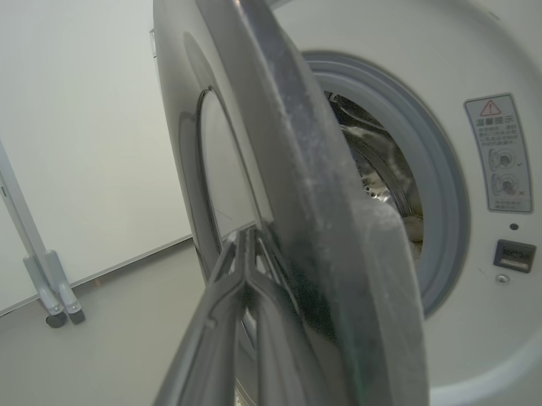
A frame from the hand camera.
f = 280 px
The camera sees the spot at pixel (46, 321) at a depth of 94.3 centimetres.
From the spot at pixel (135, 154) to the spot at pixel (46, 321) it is 70.4 centimetres.
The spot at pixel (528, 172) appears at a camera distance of 19.0 centimetres.
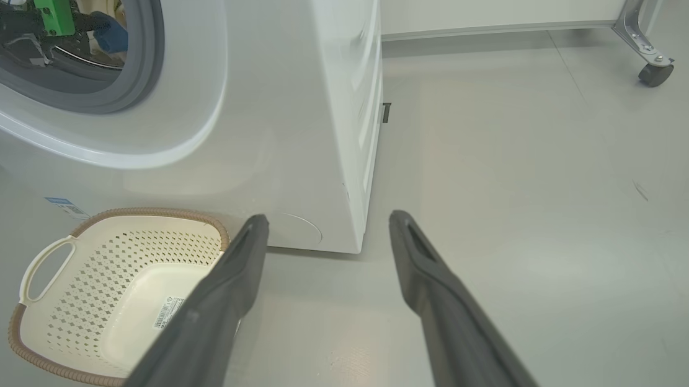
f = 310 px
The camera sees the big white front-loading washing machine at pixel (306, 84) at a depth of 25.4 centimetres.
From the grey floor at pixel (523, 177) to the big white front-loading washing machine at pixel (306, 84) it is 50.3 centimetres.
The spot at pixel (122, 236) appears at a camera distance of 50.3 centimetres.
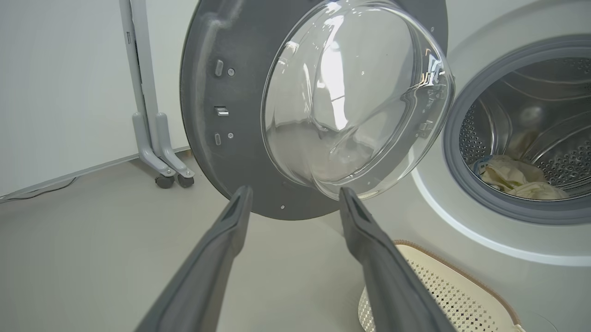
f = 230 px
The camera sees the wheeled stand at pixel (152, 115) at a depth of 82.3 centimetres.
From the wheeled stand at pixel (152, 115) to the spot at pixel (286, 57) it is 76.2 centimetres.
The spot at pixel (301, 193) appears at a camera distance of 38.9 centimetres.
